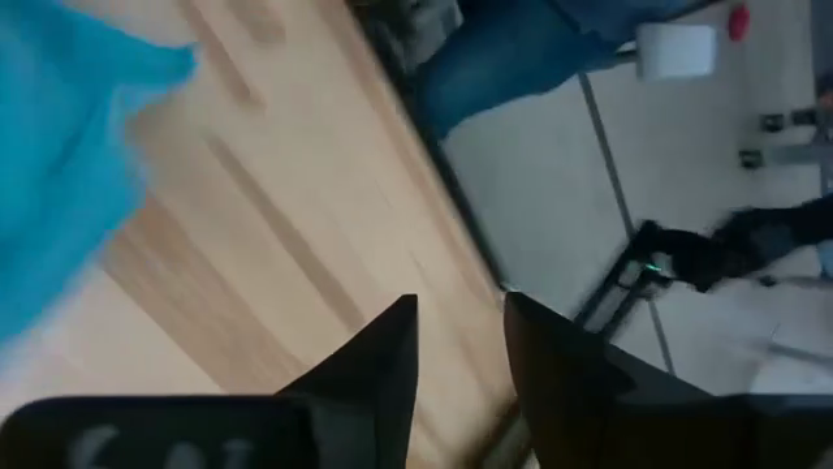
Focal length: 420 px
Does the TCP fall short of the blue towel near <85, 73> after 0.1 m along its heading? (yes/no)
Yes.
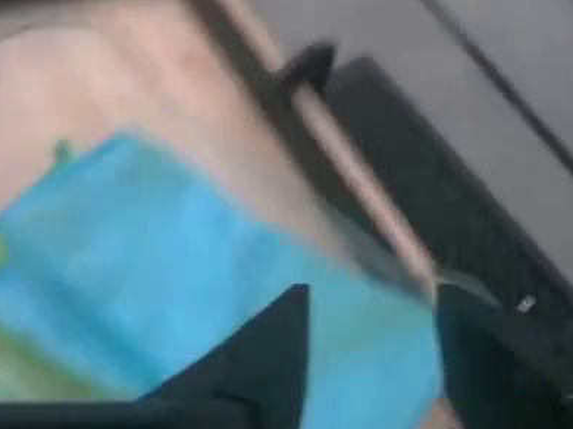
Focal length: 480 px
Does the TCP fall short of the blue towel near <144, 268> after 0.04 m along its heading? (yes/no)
Yes.
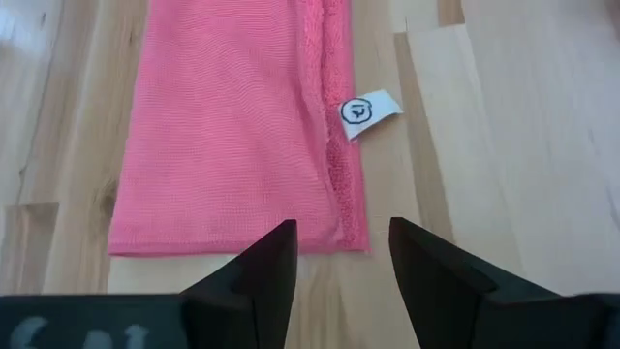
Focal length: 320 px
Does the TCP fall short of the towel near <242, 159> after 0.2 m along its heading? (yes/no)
No.
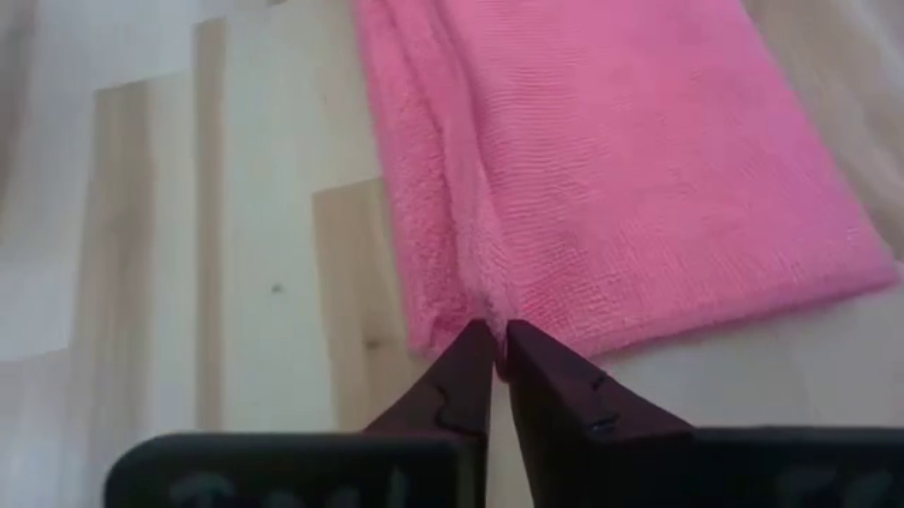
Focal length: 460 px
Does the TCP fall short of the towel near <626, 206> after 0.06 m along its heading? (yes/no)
No.
